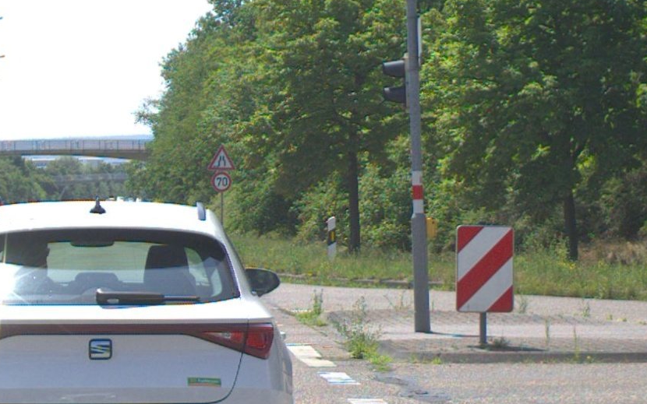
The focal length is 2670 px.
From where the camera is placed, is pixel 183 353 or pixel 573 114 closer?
pixel 183 353

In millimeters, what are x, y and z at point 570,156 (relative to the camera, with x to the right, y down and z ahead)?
(4572, -827, 49844)

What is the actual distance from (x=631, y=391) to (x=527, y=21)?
31408 mm

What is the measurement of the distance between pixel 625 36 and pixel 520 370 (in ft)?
93.6

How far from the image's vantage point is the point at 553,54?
1960 inches

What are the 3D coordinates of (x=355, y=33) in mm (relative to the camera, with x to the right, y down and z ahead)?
(684, -3551, 56470)

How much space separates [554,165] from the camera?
50001 millimetres

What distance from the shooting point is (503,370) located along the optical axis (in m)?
21.7

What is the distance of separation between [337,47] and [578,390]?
37.0 metres

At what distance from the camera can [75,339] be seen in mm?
10641

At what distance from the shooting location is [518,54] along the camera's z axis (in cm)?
4907

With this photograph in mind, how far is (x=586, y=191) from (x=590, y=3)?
3.56m

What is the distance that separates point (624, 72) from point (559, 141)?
373cm

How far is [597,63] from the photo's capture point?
1925 inches

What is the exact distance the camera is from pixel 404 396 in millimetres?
19190

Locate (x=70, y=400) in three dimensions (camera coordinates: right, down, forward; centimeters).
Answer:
(-101, 79, 1067)

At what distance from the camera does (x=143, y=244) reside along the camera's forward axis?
11134 millimetres

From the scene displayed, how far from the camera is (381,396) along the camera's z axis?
764 inches

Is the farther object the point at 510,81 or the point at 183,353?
the point at 510,81

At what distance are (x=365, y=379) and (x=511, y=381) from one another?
3.73 feet
